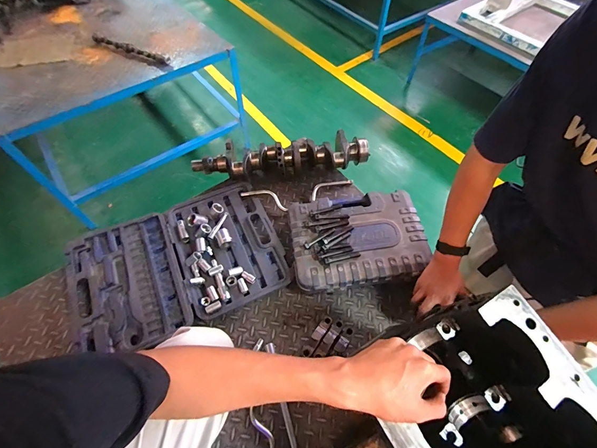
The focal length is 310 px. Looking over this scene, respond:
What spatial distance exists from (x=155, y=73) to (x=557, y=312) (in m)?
1.596

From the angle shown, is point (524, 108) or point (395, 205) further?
point (395, 205)

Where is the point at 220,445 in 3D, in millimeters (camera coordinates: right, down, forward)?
(-169, 479, 678)

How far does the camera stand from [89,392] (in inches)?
10.43

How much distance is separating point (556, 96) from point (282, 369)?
598mm

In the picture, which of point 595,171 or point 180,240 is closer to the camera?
point 595,171

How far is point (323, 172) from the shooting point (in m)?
1.062

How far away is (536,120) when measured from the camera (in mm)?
538

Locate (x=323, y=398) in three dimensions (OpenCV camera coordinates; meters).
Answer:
(0.027, 0.191, 0.341)

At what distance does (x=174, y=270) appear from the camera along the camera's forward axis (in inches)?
33.58

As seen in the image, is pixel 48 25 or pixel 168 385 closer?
pixel 168 385

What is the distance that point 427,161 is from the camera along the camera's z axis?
2066 millimetres

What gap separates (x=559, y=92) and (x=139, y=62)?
5.079 feet

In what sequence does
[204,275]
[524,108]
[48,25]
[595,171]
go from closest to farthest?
[595,171] < [524,108] < [204,275] < [48,25]

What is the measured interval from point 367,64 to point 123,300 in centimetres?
257.2

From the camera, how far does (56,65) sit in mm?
1363

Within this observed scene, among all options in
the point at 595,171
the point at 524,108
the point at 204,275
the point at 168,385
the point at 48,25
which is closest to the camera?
the point at 168,385

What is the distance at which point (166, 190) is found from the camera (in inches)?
73.12

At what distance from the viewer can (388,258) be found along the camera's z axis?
0.815 metres

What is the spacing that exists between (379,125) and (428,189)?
0.671 m

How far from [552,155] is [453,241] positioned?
245mm

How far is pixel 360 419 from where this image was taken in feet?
2.334

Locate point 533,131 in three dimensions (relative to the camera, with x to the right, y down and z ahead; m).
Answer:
(0.426, -0.169, 0.552)
